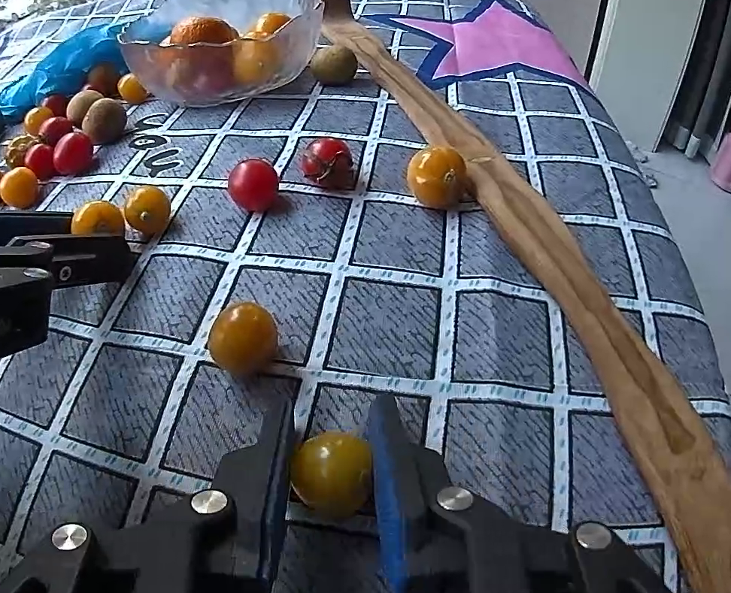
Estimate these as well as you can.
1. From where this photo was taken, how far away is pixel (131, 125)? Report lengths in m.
0.230 metres.
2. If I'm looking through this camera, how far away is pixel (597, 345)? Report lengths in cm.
Close to 13.4 centimetres.
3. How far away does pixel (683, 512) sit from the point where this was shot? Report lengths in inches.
The camera is 3.8 inches from pixel (683, 512).
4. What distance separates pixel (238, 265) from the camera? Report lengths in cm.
About 16.4 centimetres.
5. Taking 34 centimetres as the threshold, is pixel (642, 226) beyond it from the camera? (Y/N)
N
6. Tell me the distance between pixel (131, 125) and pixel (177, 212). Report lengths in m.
About 0.098 metres, straight-line.
